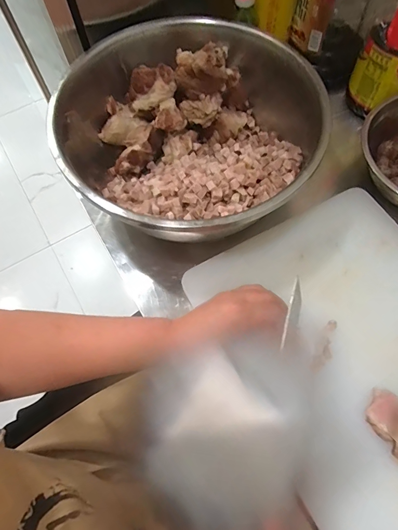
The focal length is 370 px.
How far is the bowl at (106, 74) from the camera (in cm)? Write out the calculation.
Edges: (47, 129), (331, 129)
Actual span: about 40.0 cm
Span in the image = 331 - 47 = 284 px
Depth = focal length * actual span / span in the image = 370 * 40.0 / 284 = 52.1 cm
